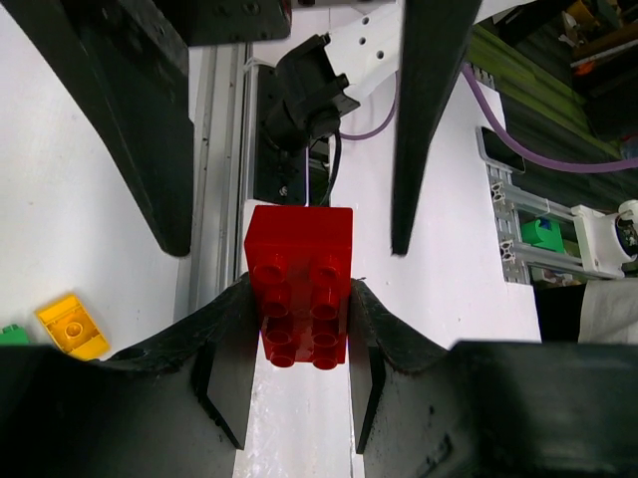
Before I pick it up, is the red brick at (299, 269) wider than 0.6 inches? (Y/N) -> Y.
